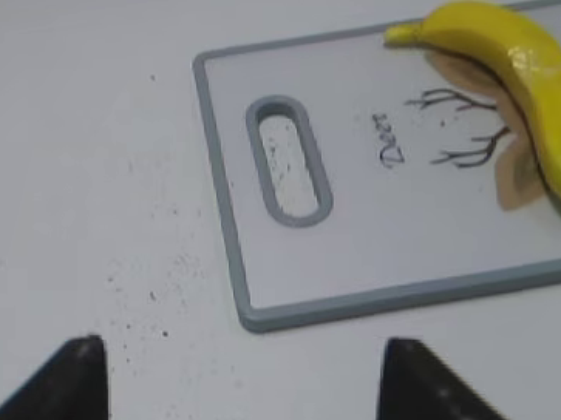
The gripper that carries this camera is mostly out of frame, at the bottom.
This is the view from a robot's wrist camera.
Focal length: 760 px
[request] After a 30 centimeters push forward along its pointing axis, is the end effector still shy of the grey-rimmed board at pixel [456, 295]? Answer yes or no.
[reply] No
[request] If I wanted my jaws lined up with the grey-rimmed board at pixel [456, 295], how far would I slide sideways?
[reply] 11.6 centimeters to the right
